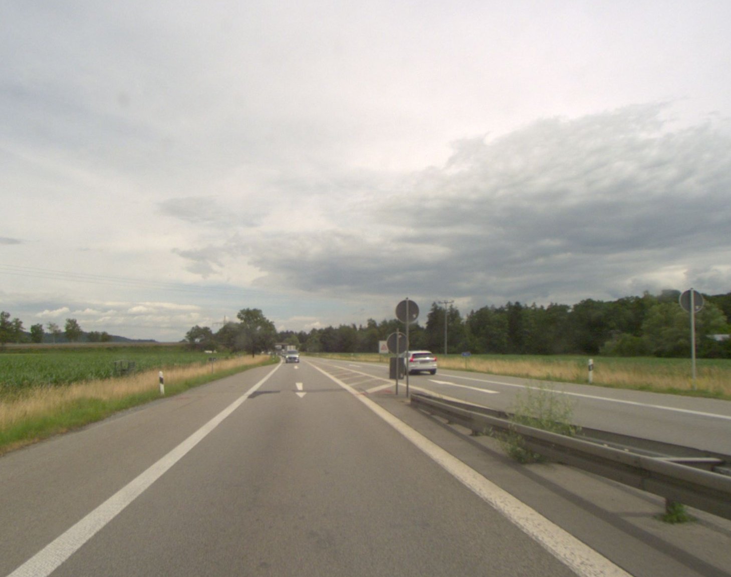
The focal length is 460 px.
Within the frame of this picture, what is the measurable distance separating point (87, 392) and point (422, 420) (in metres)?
16.8

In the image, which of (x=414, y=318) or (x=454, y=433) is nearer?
(x=454, y=433)

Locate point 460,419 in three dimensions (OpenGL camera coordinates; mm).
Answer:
(1670, -2402, -8373)

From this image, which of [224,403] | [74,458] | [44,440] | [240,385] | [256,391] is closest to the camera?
[74,458]

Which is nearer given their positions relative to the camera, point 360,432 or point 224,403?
point 360,432

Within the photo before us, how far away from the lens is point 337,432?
903 centimetres

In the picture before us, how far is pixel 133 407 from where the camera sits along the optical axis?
12.7 meters

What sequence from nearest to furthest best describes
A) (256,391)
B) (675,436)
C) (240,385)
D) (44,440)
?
(44,440), (675,436), (256,391), (240,385)

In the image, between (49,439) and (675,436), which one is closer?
(49,439)

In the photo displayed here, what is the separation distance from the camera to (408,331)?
14656 millimetres

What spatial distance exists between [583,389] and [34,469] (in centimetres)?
1786

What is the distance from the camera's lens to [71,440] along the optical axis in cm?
826

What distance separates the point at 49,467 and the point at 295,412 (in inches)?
265

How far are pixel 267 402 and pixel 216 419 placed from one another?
3.66m

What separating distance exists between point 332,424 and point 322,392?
26.0 ft

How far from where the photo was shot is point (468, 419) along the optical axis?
30.7 ft

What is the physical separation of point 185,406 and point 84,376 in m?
17.0

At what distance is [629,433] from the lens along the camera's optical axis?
361 inches

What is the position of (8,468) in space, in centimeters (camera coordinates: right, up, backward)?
(-549, -271, -596)

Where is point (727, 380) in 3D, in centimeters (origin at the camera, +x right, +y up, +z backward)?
(2247, -612, -3203)

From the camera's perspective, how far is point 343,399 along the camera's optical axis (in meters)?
15.1

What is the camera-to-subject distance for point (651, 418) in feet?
35.8

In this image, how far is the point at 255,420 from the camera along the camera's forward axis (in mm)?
10520
